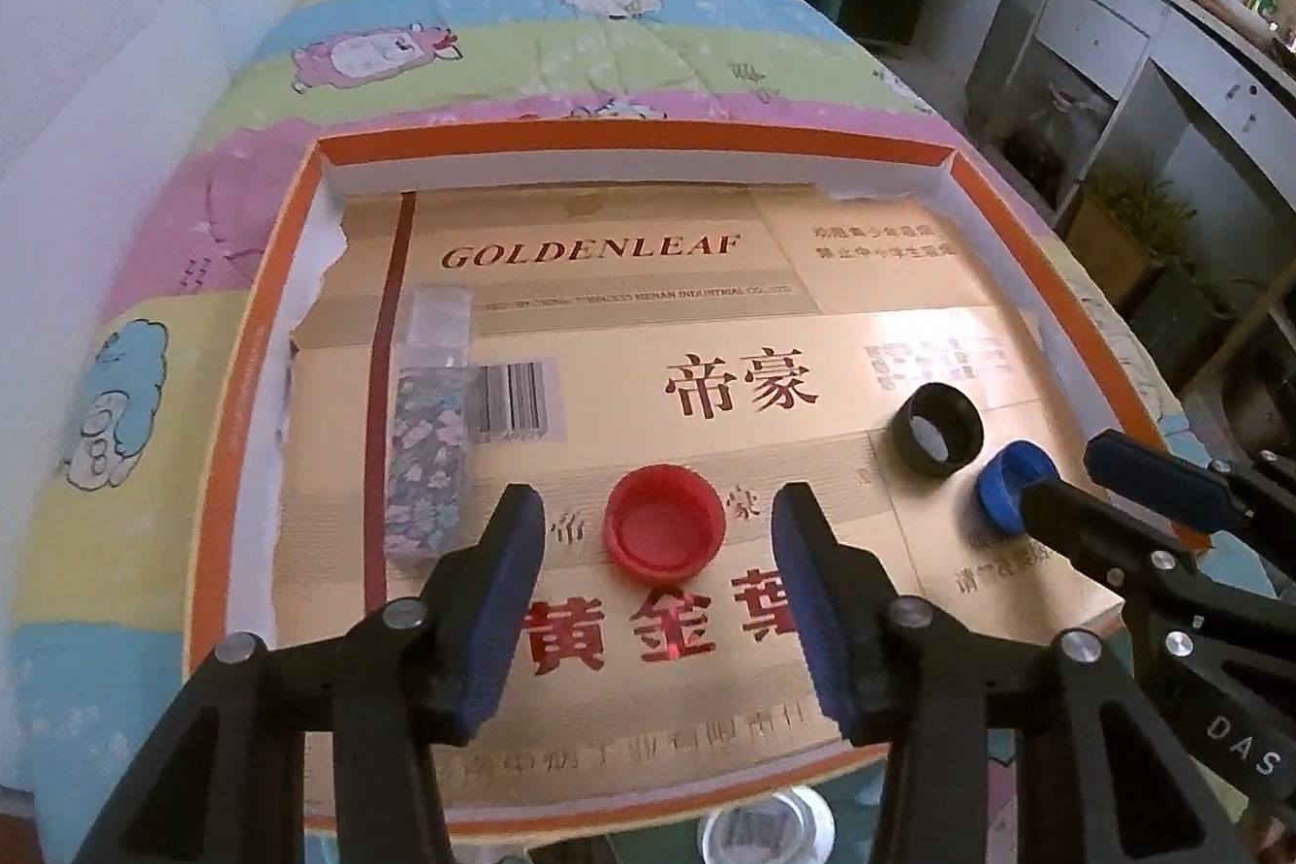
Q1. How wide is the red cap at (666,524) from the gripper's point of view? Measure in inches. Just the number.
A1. 1.2

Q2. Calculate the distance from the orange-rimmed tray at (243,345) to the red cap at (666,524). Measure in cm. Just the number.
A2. 12.7

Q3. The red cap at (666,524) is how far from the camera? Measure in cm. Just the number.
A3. 14.7

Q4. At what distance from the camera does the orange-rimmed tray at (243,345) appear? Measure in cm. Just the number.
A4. 13.7

